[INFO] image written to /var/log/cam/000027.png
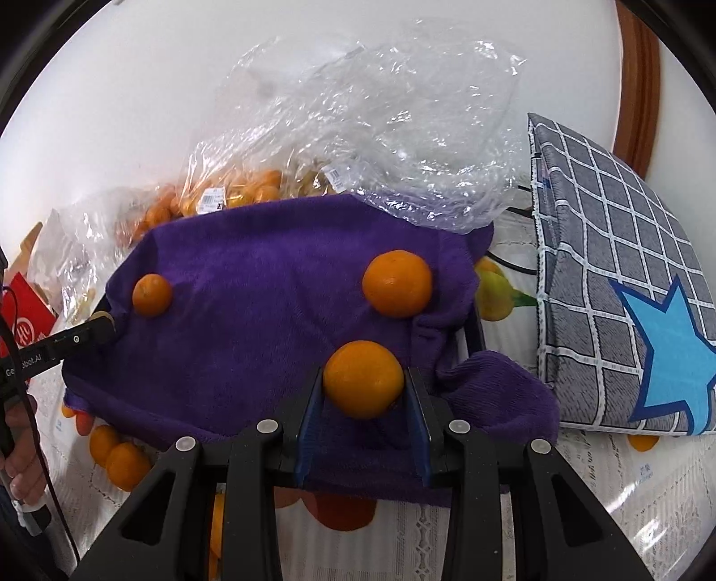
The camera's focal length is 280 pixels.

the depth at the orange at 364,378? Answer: 104 millimetres.
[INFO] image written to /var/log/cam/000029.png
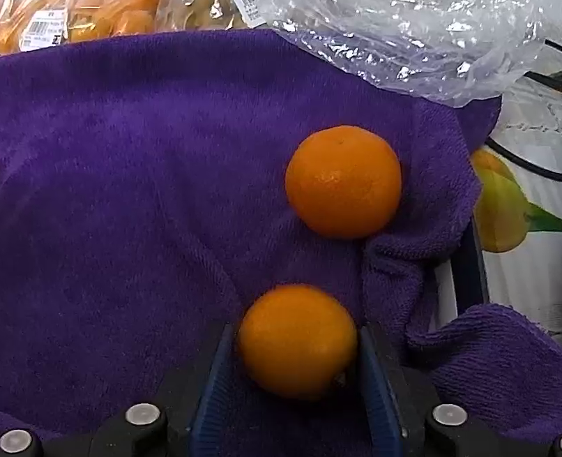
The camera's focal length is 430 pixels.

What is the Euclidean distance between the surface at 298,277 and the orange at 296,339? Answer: 46 millimetres.
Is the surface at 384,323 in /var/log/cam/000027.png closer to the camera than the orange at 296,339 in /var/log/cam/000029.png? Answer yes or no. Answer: No.
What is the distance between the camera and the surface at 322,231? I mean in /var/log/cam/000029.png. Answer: 155 millimetres.
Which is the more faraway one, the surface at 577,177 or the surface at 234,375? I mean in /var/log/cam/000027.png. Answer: The surface at 577,177.
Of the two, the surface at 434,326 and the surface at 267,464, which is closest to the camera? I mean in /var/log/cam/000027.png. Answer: The surface at 267,464.
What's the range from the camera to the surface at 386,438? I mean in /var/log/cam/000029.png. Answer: 76 millimetres.
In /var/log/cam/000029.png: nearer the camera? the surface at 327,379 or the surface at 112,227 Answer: The surface at 327,379.
